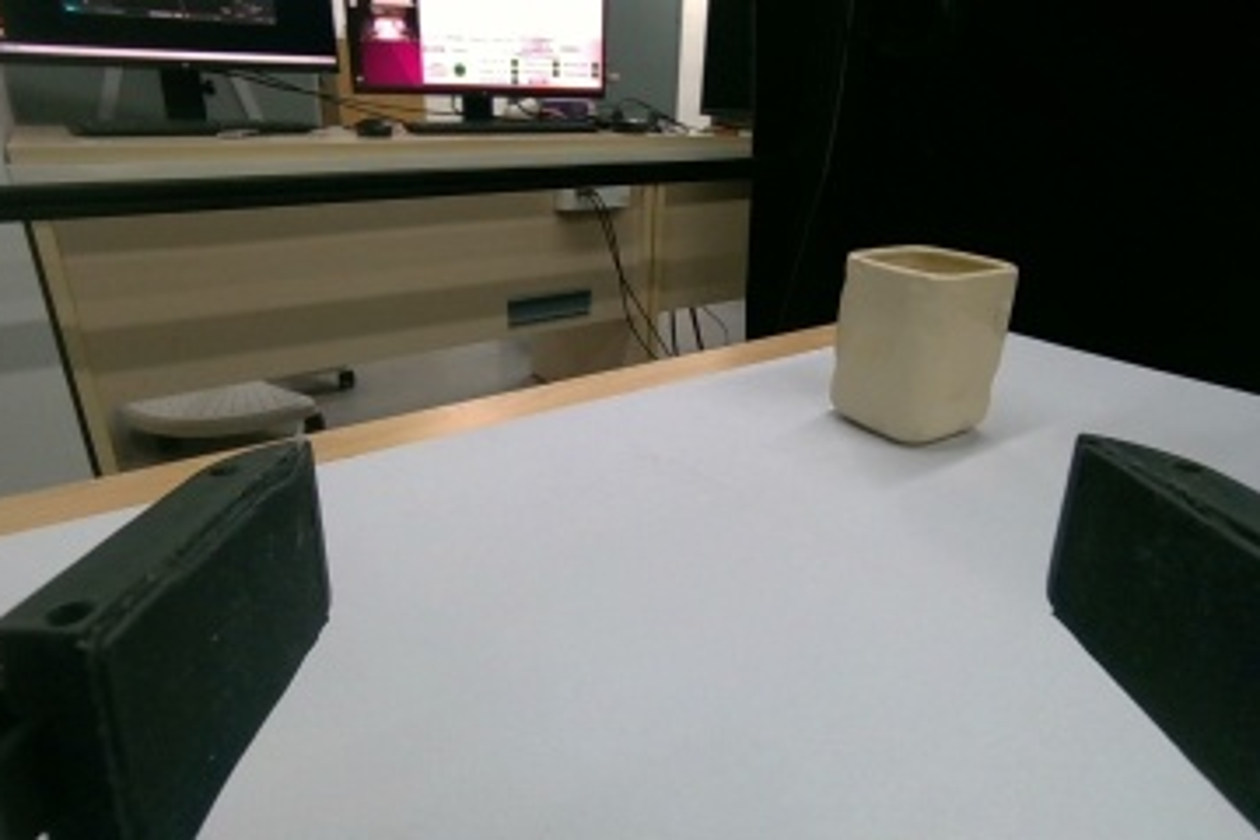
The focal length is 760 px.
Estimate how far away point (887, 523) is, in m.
0.387
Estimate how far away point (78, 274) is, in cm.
119.7
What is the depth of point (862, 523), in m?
0.386
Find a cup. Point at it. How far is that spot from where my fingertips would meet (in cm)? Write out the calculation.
Where the fingertips would meet: at (671, 470), depth: about 11.4 cm
Cup: at (929, 295), depth: about 43.0 cm
Ahead = object depth - fingertip depth = 43.0 - 11.4 = 31.6 cm
Right of the fingertips: about 17.3 cm
Down from the fingertips: about -7.8 cm
Total distance = sqrt(ahead^2 + right^2 + down^2) = sqrt(31.6^2 + 17.3^2 + (-7.8)^2) = 36.9 cm
